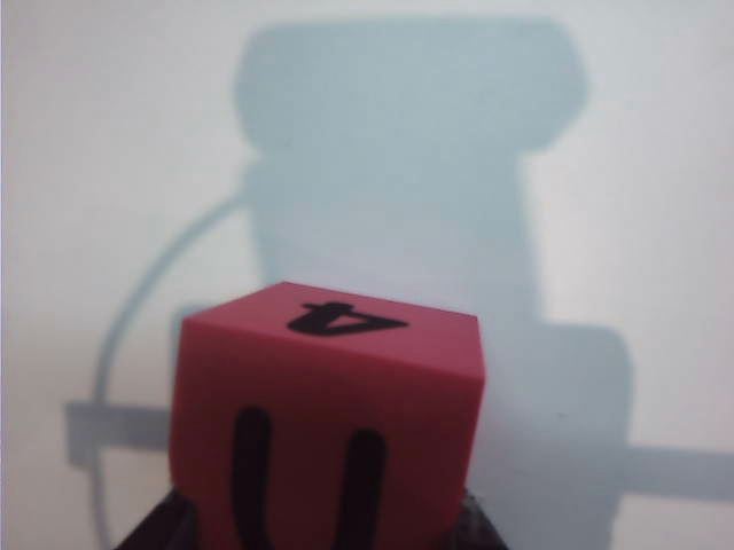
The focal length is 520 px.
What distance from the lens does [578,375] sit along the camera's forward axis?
127 mm

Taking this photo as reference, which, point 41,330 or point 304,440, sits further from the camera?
point 41,330

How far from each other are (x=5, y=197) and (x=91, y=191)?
0.027 meters

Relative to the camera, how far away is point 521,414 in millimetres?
130

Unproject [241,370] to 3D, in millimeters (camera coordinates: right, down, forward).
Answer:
(-20, 15, 81)

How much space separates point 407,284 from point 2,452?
0.131 meters

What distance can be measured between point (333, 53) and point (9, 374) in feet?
0.423

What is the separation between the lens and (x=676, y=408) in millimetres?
124

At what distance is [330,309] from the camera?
108 mm

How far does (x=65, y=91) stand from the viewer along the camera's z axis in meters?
0.139

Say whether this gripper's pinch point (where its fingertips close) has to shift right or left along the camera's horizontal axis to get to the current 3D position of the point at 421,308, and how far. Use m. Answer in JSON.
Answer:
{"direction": "right", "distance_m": 0.021}

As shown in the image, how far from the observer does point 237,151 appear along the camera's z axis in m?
0.134

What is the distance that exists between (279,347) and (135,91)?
0.094 m

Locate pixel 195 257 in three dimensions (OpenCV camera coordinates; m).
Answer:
(-0.047, -0.004, 0.139)

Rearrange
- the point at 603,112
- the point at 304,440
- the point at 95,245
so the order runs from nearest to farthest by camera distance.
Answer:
the point at 304,440
the point at 603,112
the point at 95,245

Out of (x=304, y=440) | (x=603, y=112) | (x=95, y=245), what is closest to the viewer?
(x=304, y=440)

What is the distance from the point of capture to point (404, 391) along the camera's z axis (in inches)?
3.06

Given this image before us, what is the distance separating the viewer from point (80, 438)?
0.150m

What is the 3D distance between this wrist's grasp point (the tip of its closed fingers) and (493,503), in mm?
59

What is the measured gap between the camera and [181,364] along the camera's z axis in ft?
0.269

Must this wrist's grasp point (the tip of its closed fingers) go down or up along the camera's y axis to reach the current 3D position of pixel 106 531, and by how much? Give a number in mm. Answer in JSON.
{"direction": "down", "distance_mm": 38}

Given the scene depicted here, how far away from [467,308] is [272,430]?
0.210ft

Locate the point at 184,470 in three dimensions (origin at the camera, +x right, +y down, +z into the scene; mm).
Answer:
(-30, 32, 84)

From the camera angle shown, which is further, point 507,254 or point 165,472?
point 165,472

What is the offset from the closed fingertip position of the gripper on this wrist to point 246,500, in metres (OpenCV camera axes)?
(-0.011, -0.001, -0.013)

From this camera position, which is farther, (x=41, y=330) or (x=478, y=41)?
(x=41, y=330)
